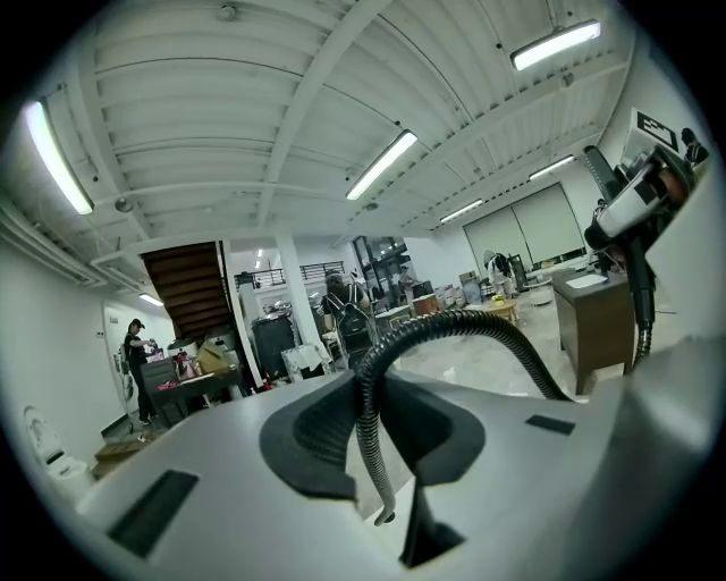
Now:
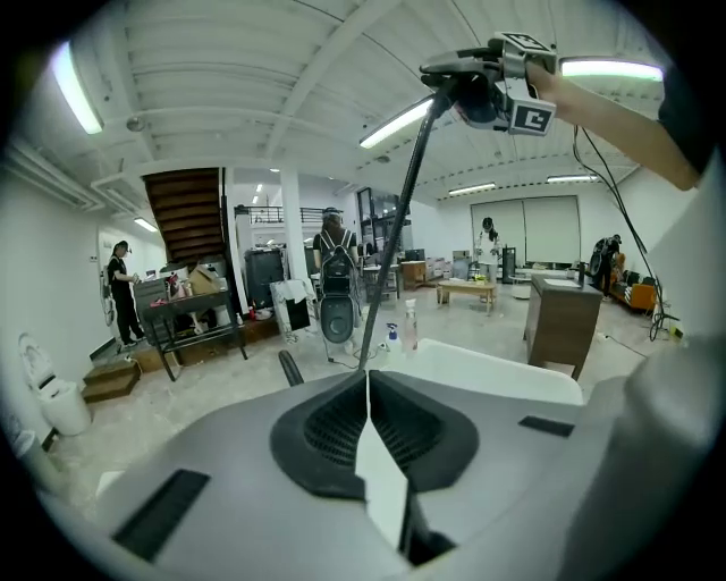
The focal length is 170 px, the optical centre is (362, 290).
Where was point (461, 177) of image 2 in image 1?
[447, 203]
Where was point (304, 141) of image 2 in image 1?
[292, 204]
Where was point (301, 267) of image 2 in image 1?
[310, 329]
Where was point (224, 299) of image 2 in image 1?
[235, 377]
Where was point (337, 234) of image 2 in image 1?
[343, 293]
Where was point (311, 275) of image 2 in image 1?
[322, 335]
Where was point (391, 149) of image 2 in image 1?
[377, 194]
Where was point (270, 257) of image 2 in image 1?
[278, 324]
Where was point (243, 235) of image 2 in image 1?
[248, 303]
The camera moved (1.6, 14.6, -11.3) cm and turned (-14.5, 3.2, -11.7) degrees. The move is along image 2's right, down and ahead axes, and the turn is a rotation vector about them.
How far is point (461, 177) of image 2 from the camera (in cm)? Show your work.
In image 1: (447, 203)
Lens distortion: too large to triangulate
Depth by eye ~ 332.4 cm
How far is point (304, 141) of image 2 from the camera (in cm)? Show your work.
In image 1: (292, 204)
Lens distortion: too large to triangulate
Depth by eye ~ 196.8 cm
